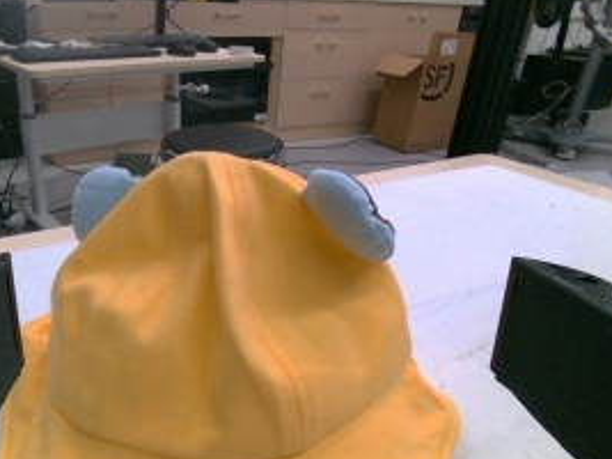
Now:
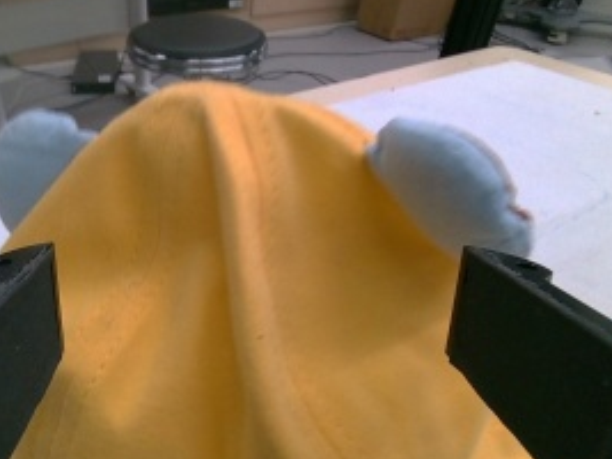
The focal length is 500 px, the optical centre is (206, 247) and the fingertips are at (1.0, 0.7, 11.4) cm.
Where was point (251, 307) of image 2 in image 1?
[226, 271]
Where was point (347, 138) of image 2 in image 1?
[292, 184]
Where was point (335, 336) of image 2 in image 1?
[283, 301]
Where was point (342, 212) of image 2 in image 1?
[288, 226]
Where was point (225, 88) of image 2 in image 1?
[221, 154]
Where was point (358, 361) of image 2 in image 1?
[297, 317]
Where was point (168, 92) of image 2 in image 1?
[185, 156]
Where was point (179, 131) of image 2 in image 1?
[191, 176]
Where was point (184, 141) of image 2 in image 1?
[194, 181]
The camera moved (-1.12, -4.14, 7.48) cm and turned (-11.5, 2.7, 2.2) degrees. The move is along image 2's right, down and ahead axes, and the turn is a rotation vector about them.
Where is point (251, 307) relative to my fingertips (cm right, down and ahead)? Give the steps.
Same point in image 1: (226, 271)
Lens distortion: small
With the camera's turn undone = (226, 271) rotated by (11.5, -2.7, -2.2) degrees = (201, 170)
Parallax in y = 170 - 307 = -137 px
Pixels from centre = 170 - 247 = -77 px
Depth = (focal length · move down - pixels from centre · move ahead) / parallax = (500 · (-4.14) - (-77) · 7.48) / (-137) = (-2070 - (-575.96)) / (-137) = -1494.04 / (-137) = 10.9 cm
Right of the camera = (x - centre x) · depth / focal length = (251 - 206) · 10.9 / 500 = 1.0 cm
Down from the camera = (y - centre y) · depth / focal length = (307 - 247) · 10.9 / 500 = 1.3 cm
From the fingertips = (right, down, depth) - fingertips = (1.0, 1.3, 10.9) - (1.0, 0.7, 11.4) = (0.0, 0.6, -0.5) cm
If I closed now, would that point be between the fingertips? yes
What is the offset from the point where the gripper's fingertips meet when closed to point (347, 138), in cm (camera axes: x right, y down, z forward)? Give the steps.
Same point in image 1: (292, 184)
Lens distortion: small
With the camera's turn undone = (292, 184) rotated by (11.5, -2.7, -2.2) degrees = (267, 76)
Parallax in x = 267 - 347 = -80 px
Pixels from centre = 267 - 206 = 61 px
Depth = (focal length · move right - pixels from centre · move ahead) / parallax = (500 · (-1.12) - 61 · 7.48) / (-80) = (-560 - 456.28) / (-80) = -1016.28 / (-80) = 12.7 cm
Right of the camera = (x - centre x) · depth / focal length = (347 - 206) · 12.7 / 500 = 3.6 cm
Down from the camera = (y - centre y) · depth / focal length = (138 - 247) · 12.7 / 500 = -2.8 cm
From the fingertips = (right, down, depth) - fingertips = (3.6, -2.8, 12.7) - (1.0, 0.7, 11.4) = (2.6, -3.5, 1.3) cm
If I closed now, would that point be between the fingertips? no
